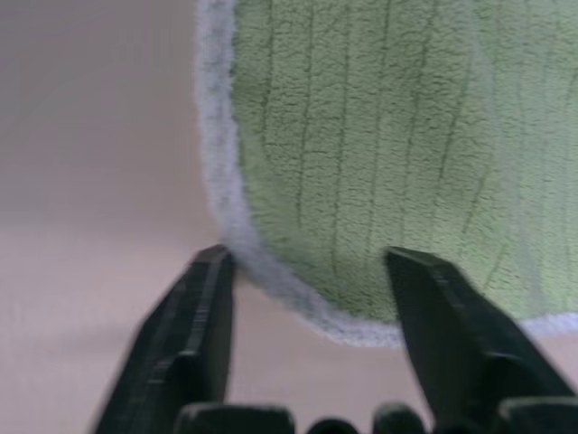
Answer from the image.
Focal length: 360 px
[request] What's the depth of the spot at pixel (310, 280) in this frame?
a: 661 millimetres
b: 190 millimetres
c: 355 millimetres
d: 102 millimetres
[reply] d
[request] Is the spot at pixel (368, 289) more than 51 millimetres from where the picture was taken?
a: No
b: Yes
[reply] b
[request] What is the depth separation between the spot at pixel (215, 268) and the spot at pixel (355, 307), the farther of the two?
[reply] 22 millimetres.
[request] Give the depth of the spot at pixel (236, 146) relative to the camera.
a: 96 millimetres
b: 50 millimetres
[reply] a
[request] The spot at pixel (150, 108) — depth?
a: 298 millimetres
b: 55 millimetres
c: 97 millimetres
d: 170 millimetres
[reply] c
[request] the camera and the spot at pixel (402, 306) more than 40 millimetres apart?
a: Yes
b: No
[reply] a
